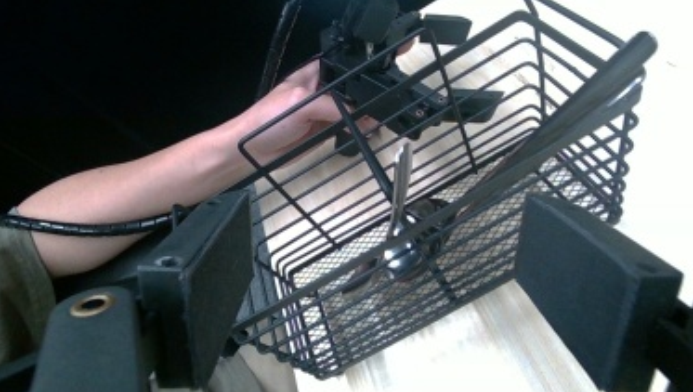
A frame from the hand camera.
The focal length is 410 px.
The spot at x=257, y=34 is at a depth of 104.7cm.
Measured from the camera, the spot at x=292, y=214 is 36.2cm away.
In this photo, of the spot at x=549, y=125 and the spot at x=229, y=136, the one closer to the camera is the spot at x=549, y=125.
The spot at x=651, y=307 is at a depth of 6.5cm.
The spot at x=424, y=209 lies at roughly 26.3cm from the camera.
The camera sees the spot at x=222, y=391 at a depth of 39.9cm.
